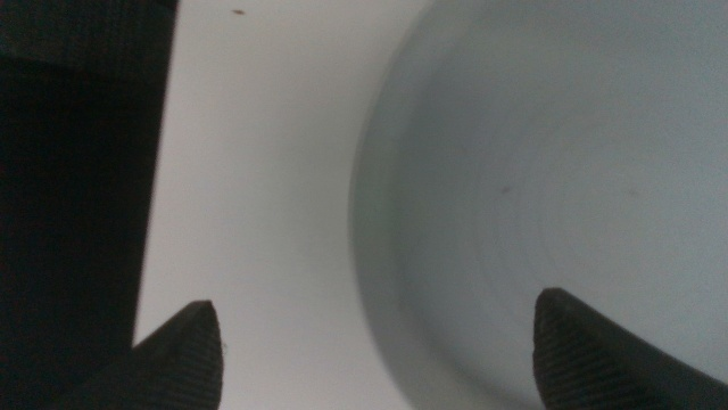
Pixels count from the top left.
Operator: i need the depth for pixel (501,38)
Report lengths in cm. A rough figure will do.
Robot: 17 cm
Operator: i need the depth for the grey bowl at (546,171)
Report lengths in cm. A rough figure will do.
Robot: 17 cm
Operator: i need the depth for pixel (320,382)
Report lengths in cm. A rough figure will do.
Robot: 18 cm
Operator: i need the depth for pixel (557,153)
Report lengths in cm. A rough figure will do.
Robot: 17 cm
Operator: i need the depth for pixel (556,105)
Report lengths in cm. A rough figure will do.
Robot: 17 cm
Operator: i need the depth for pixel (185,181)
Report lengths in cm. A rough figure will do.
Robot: 17 cm
